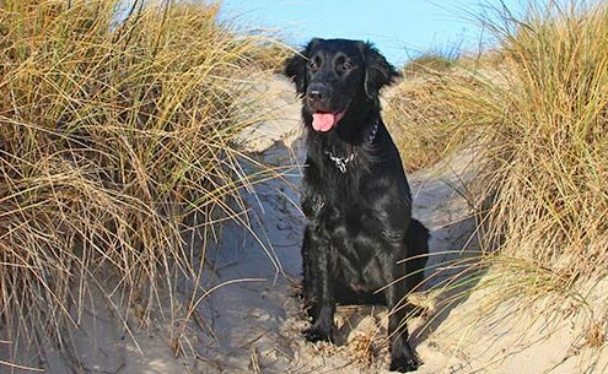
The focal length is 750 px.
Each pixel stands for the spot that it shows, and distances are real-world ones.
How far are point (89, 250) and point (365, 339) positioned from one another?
4.02ft

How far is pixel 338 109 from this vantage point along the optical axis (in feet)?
10.8

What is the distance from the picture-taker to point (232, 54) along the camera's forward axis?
3420mm

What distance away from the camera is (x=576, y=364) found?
286cm

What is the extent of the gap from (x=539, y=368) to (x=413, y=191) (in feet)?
8.60

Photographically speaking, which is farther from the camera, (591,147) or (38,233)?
(591,147)

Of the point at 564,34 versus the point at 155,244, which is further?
the point at 564,34

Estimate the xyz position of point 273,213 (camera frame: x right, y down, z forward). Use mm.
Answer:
(-184, 161, 4512)

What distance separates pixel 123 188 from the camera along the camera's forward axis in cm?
296

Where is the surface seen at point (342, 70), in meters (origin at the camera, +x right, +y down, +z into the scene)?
(0.17, -0.53, 3.40)

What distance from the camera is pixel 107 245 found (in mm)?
2996

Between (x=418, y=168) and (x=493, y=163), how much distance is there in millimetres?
1911

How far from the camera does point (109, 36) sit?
11.1 ft

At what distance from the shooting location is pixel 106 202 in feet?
9.13

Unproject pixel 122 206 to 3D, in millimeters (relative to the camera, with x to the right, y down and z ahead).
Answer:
(-715, 78, 2937)

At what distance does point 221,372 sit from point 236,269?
0.76 m

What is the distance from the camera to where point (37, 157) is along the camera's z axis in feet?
9.56

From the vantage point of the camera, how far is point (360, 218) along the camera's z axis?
10.9 ft

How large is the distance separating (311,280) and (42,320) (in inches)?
51.6

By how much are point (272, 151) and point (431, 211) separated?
53.5 inches
